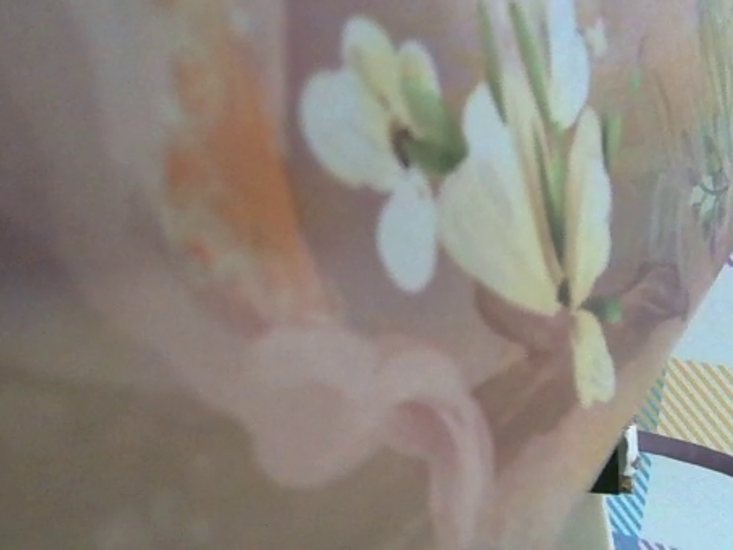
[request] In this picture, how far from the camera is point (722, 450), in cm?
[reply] 57.2 cm
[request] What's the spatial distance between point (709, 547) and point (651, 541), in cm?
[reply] 4.8 cm
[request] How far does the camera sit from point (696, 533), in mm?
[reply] 579 mm
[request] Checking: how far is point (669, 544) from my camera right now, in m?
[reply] 0.590 m
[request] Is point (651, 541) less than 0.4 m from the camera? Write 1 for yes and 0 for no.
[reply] 0
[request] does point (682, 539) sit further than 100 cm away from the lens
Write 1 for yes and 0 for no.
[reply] 0
